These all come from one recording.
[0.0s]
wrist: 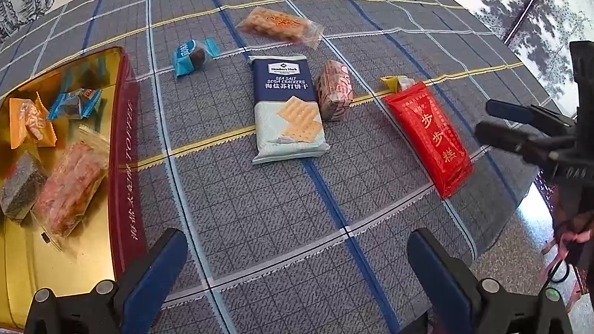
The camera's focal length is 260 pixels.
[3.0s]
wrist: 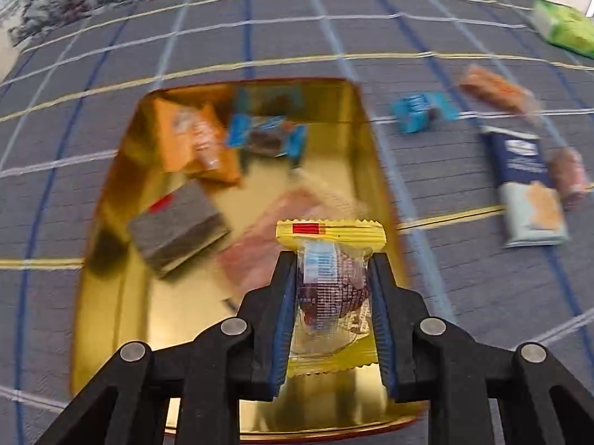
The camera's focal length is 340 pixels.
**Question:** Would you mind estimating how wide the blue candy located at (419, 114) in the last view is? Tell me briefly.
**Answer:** The blue candy located at (419, 114) in the last view is roughly 3.4 centimeters across.

